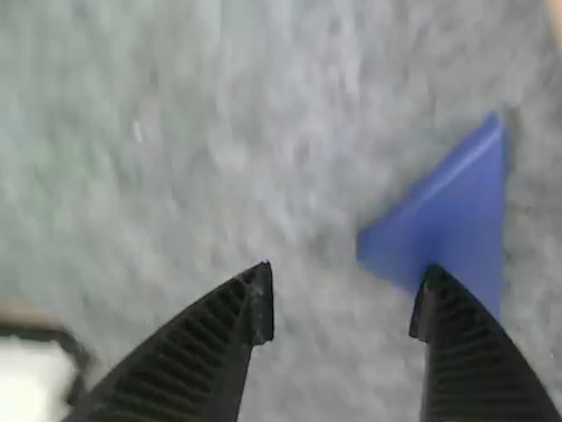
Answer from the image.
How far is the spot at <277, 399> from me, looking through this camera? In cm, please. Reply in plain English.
From the viewpoint of this photo, the spot at <277, 399> is 18.0 cm away.

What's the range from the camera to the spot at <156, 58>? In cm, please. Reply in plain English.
The spot at <156, 58> has a depth from the camera of 11.2 cm.

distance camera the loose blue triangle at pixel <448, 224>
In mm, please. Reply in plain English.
In camera coordinates, the loose blue triangle at pixel <448, 224> has a depth of 121 mm.

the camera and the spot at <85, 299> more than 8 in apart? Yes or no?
No.

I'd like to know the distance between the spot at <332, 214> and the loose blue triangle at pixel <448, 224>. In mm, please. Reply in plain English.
From the spot at <332, 214> to the loose blue triangle at pixel <448, 224> it is 28 mm.

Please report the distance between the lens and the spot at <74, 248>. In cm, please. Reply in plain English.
The spot at <74, 248> appears at a camera distance of 15.2 cm.

